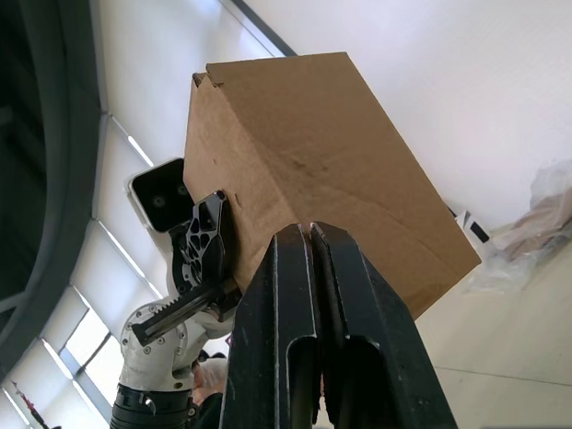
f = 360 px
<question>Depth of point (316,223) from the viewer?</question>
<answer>10.1 centimetres</answer>
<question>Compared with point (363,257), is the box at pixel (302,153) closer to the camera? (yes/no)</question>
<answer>no</answer>
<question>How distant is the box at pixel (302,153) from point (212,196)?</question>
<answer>4.5 centimetres</answer>
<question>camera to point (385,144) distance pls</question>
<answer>13.7 centimetres</answer>
